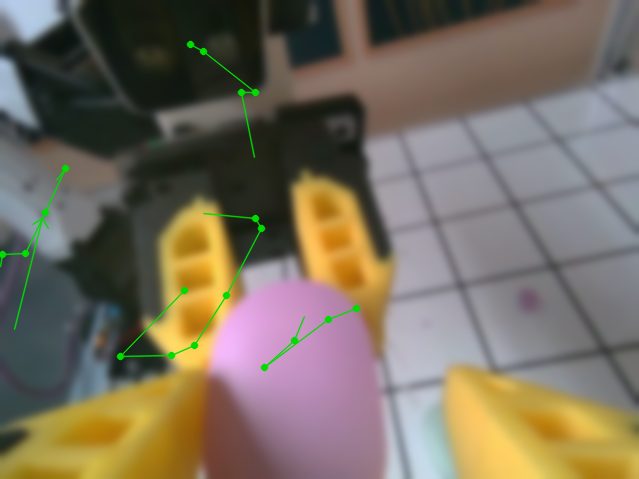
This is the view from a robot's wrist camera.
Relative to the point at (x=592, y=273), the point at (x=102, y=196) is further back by 12 in.
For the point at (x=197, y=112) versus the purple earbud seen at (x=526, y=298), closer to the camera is the point at (x=197, y=112).
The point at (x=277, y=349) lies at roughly 4 in from the camera.
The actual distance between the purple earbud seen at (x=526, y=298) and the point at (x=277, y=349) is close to 15 in.
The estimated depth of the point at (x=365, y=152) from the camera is 25 in.
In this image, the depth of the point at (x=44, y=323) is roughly 21 in.
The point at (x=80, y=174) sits 28 in from the camera.
